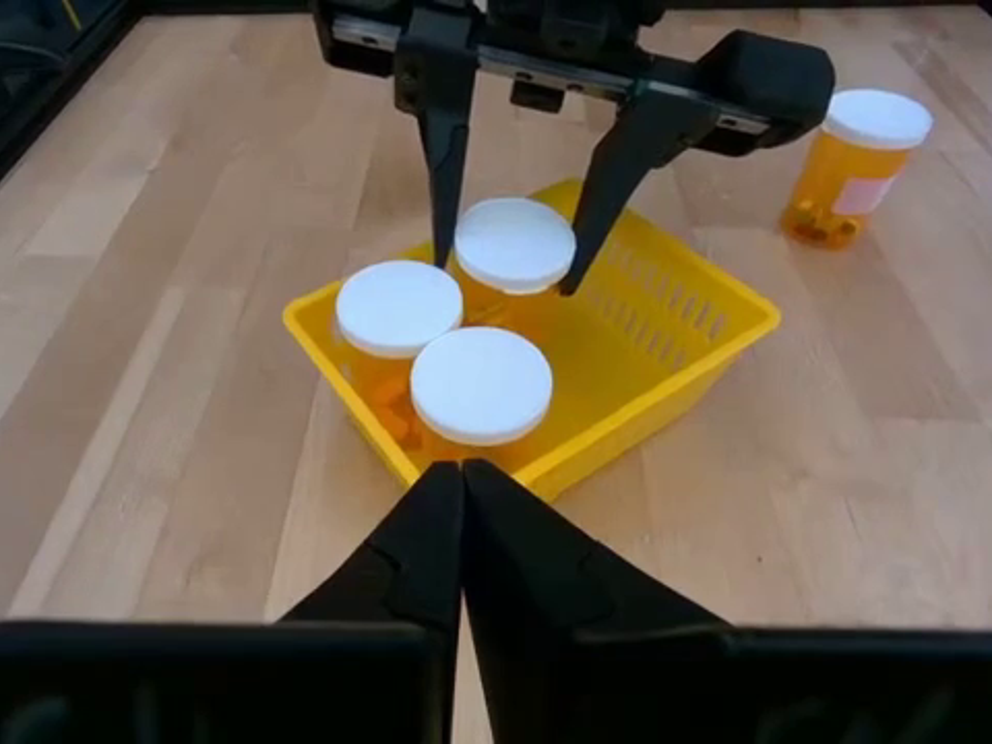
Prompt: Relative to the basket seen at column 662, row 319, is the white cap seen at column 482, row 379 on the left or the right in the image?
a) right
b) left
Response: b

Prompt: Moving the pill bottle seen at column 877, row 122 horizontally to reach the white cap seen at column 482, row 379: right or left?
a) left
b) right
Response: a

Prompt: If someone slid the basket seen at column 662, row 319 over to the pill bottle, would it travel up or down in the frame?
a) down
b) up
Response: b

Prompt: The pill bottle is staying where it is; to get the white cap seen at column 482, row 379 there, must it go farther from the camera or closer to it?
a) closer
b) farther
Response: b

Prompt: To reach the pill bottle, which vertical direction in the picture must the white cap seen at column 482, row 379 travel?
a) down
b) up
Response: b

